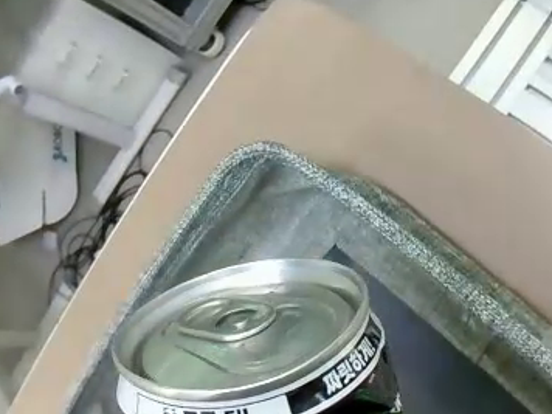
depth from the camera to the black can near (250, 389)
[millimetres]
95 mm

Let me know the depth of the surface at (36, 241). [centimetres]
170.5 cm

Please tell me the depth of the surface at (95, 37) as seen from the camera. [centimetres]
131.6 cm

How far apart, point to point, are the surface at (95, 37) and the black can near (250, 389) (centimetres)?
137.7 cm

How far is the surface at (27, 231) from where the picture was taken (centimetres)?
170.8 cm

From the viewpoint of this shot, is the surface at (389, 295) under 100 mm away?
Nope

